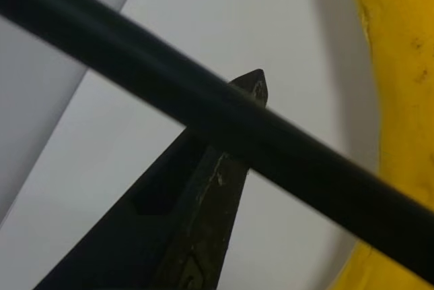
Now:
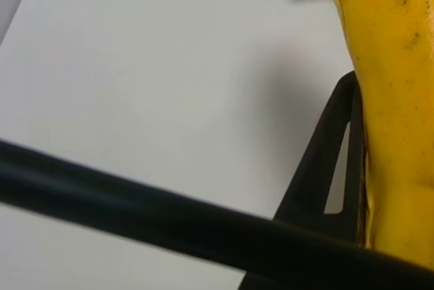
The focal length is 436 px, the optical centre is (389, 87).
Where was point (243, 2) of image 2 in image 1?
out of view
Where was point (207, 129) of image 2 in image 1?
out of view
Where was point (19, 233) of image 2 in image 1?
out of view
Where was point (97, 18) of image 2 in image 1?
out of view
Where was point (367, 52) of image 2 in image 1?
moved
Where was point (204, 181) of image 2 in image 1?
out of view
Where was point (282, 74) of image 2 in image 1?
out of view
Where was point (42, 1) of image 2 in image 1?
out of view
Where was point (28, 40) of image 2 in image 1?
out of view
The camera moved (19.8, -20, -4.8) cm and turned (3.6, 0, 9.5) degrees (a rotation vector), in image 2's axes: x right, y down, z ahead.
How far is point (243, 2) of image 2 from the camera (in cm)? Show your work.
Same point in image 1: out of view, so can't triangulate
Depth ≈ 28.7 cm
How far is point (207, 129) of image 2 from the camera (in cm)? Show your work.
Same point in image 1: out of view, so can't triangulate
Depth ≈ 26.2 cm
